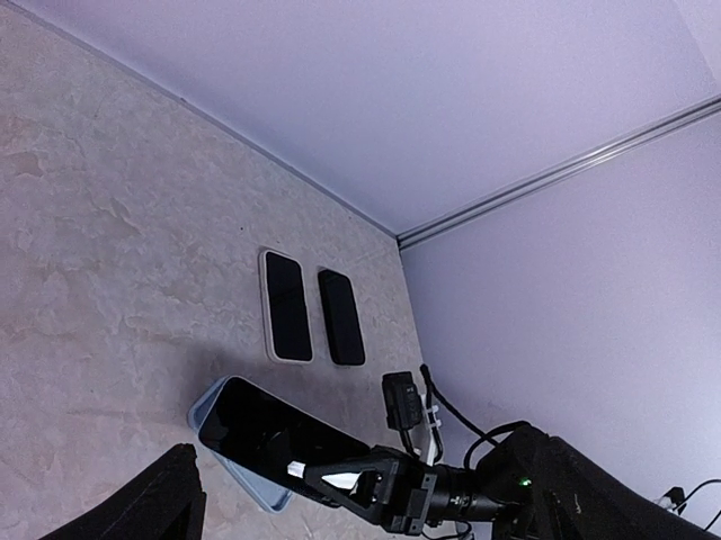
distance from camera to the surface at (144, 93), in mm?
About 420 millimeters from the camera.
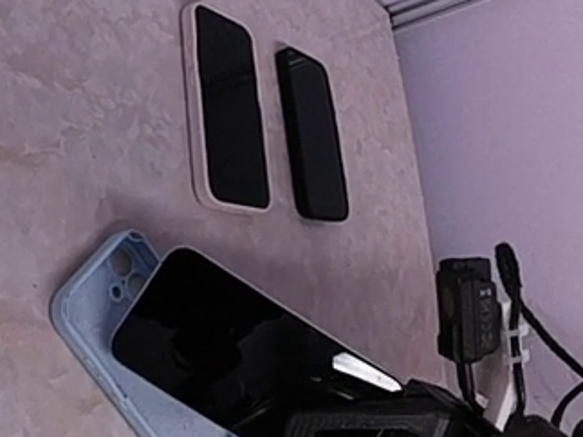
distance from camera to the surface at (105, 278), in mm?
About 328 millimeters from the camera.
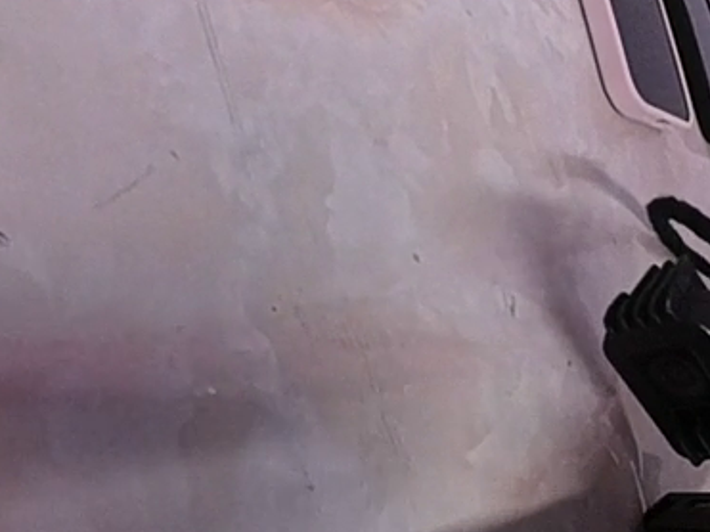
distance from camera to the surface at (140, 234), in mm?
About 107 millimeters from the camera.
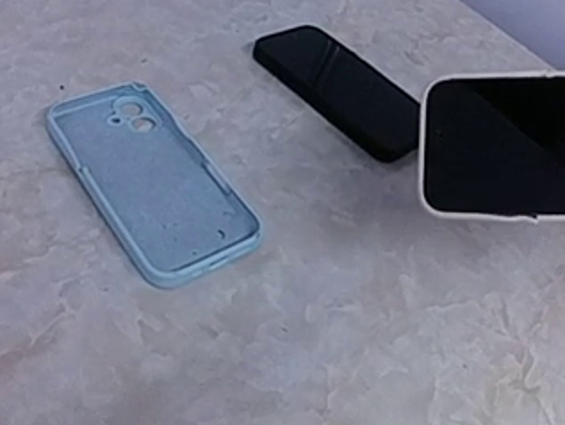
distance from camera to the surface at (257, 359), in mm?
About 308 millimeters from the camera.
